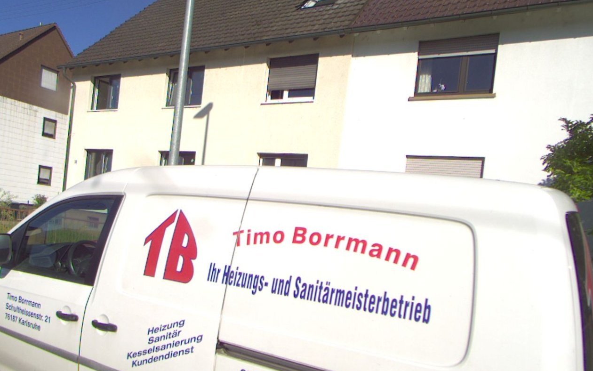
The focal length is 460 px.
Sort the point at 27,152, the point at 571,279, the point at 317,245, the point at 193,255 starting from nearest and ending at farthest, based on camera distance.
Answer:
the point at 571,279
the point at 317,245
the point at 193,255
the point at 27,152

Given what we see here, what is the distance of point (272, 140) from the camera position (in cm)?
1358

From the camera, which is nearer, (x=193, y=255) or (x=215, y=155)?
(x=193, y=255)

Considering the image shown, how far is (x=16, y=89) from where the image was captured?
2472cm

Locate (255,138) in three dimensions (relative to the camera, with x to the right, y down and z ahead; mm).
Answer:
(-1242, -1329, 13848)

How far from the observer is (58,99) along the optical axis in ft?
88.4

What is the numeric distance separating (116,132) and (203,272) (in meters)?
15.9

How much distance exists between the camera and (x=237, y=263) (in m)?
2.13

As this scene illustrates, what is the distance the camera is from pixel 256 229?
2161mm

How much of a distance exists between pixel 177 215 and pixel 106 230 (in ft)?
1.55

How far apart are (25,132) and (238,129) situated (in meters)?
17.4

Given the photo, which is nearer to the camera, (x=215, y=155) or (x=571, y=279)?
(x=571, y=279)

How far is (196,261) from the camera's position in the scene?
7.36 feet

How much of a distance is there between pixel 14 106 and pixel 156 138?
14.1 metres

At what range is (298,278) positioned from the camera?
1.99 metres

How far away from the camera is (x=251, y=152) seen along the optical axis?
45.4 ft

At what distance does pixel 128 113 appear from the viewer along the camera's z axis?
1652 centimetres

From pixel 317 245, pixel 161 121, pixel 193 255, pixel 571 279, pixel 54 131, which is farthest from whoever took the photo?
pixel 54 131

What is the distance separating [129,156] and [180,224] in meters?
15.0

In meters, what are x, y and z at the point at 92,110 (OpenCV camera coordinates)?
(-7.92, -2.80, 17.82)

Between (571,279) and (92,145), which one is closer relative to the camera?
(571,279)

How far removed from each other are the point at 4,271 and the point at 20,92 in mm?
26260

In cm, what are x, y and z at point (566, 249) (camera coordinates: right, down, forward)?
(92, 22, 166)
